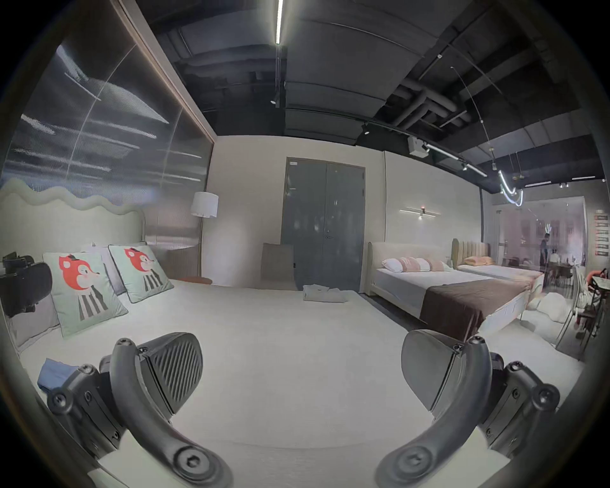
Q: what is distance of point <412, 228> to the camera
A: Roughly 3.21 m
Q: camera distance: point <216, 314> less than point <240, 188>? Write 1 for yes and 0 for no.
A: 1
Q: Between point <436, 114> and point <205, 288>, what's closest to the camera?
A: Point <205, 288>
